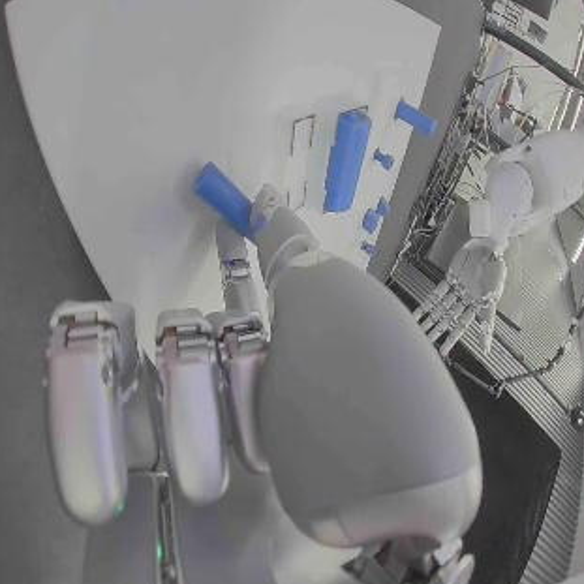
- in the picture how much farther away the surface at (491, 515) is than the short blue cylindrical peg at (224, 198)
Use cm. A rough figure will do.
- Around 68 cm.
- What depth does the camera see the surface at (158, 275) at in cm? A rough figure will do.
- Around 13 cm.
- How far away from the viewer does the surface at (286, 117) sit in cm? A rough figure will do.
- Around 14 cm.
